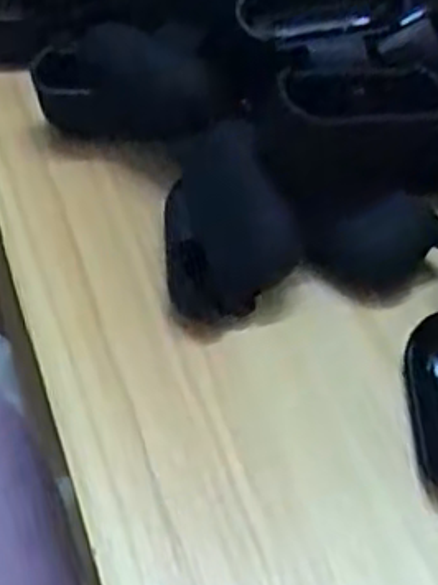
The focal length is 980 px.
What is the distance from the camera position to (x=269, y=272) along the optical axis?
0.357 metres

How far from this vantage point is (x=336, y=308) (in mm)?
358

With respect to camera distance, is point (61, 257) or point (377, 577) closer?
point (377, 577)

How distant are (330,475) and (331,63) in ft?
0.475

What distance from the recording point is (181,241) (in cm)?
35.2

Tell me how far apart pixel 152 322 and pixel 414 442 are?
102mm

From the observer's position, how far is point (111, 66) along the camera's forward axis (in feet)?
1.265

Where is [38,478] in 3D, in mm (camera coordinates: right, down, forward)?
(-97, 100, 520)

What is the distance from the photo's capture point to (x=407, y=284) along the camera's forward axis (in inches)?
14.44

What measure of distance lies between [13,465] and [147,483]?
8.16 inches

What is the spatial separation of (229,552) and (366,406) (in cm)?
6.9

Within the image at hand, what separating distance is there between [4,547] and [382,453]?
0.260m

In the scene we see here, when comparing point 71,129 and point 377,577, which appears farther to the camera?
point 71,129

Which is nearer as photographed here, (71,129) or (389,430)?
(389,430)

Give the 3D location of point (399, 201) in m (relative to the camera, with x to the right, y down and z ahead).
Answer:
(0.066, -0.033, 0.361)

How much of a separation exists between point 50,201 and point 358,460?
0.161m

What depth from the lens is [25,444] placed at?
52.1cm

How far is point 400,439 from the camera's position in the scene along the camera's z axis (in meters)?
0.328

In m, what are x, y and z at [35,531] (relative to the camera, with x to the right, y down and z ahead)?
(-0.097, 0.127, 0.513)

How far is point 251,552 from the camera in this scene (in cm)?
31.5

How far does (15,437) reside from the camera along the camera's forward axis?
51.8cm

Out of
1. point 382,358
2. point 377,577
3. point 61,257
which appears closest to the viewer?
point 377,577

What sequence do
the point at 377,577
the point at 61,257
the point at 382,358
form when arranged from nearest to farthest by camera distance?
the point at 377,577, the point at 382,358, the point at 61,257
